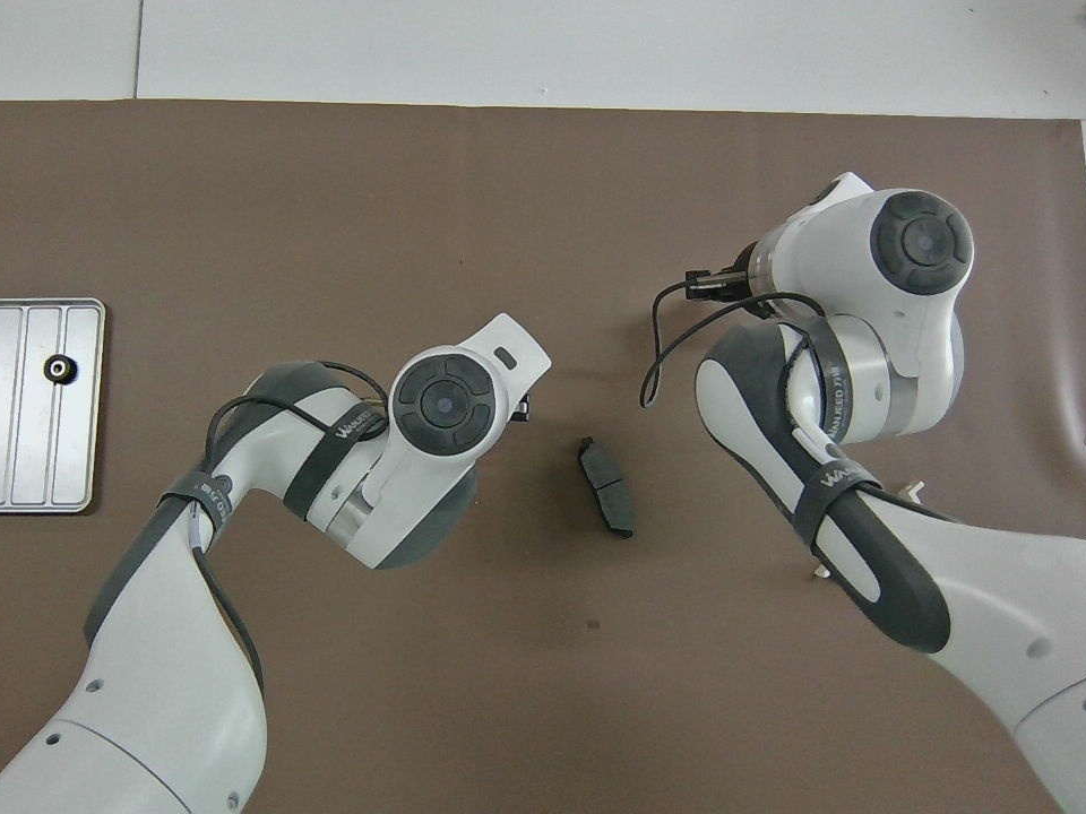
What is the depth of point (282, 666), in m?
0.844
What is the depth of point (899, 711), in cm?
84.4
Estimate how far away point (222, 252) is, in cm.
90.0
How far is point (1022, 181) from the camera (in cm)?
92.6
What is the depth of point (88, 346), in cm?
88.1
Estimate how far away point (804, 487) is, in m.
0.476
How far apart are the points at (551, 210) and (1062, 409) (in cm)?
62.6
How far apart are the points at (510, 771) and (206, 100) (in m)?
0.842
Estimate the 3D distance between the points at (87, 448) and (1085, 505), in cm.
110.9
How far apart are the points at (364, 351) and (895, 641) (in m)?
0.607
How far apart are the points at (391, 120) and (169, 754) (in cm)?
75.4
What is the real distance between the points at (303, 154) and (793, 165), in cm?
58.4
